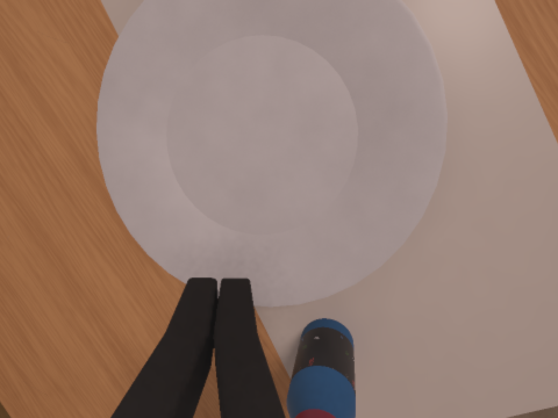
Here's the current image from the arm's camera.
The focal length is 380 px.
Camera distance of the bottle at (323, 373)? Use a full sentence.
Along the camera's viewing axis, the bottle at (323, 373) is 0.235 metres out.
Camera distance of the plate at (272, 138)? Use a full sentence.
Along the camera's viewing axis, the plate at (272, 138) is 0.284 metres out.
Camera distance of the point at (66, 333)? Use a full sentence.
Along the camera's viewing axis, the point at (66, 333) is 0.356 metres out.
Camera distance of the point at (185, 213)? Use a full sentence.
Along the camera's viewing axis, the point at (185, 213) is 0.304 metres out.
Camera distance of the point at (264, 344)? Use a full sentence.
Along the camera's viewing axis, the point at (264, 344) is 0.321 metres out.
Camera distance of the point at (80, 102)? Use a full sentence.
Along the camera's viewing axis, the point at (80, 102) is 0.310 metres out.
